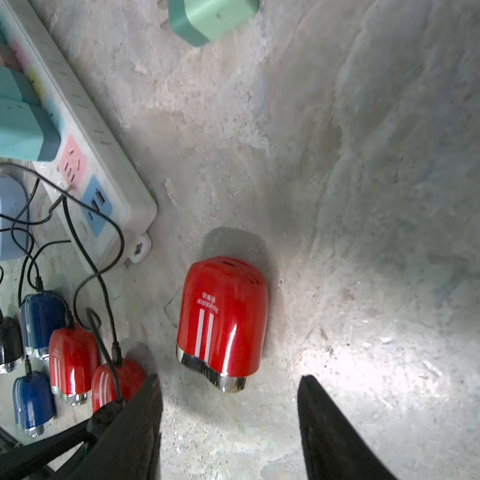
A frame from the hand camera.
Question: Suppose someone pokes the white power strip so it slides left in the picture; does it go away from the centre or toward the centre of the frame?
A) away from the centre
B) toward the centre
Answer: A

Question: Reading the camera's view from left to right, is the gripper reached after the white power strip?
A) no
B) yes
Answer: B

